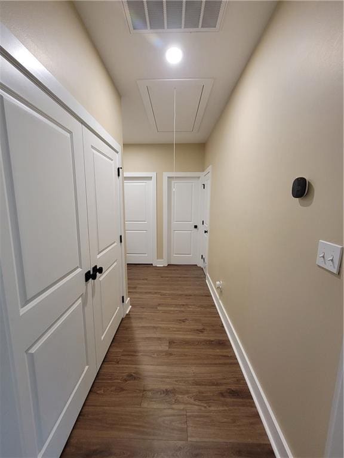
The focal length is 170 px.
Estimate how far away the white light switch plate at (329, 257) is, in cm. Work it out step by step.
Opposite edges: (331, 242), (326, 270)
True size ≈ 11.0 cm
Size in pixels = √((331 − 326)² + (270 − 242)²) = 28 px
Distance = focal length × true size / size in pixels = 170 × 11.0 / 28 = 66.8 cm
